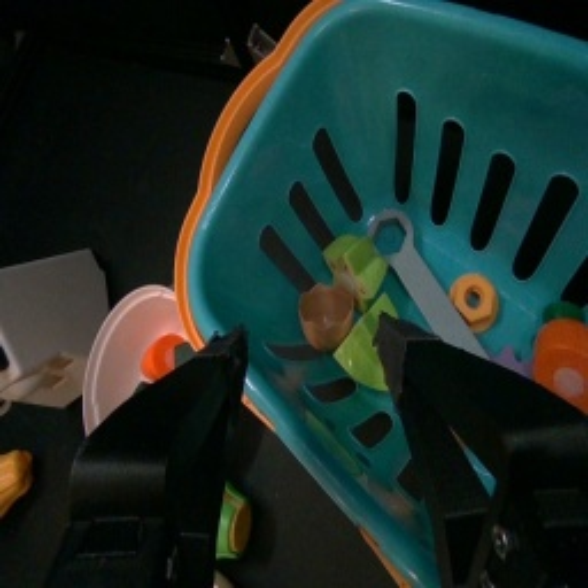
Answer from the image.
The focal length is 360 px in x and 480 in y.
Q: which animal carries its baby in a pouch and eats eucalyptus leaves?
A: a koala
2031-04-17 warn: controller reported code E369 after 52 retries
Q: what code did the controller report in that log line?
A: the controller reported code E369.
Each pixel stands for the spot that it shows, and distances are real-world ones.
Q: how far apart pixel (494, 313) and pixel (552, 297)
Answer in a sentence.
A: That's roughly 1.4 in.
Q: Does pixel (494, 313) lie farther from the camera than pixel (182, 187)? Return a boolean.
A: false
Q: In this picture, how far from the camera is the teal basket at pixel (437, 207)? Tell me briefly.
A: Looks like 10.6 in.
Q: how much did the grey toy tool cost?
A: can't tell from the photo
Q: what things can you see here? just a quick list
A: baskets, toy wrench, toy nut, pink bowl, plastic toy pieces, gripper fingers
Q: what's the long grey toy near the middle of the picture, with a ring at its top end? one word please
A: wrench
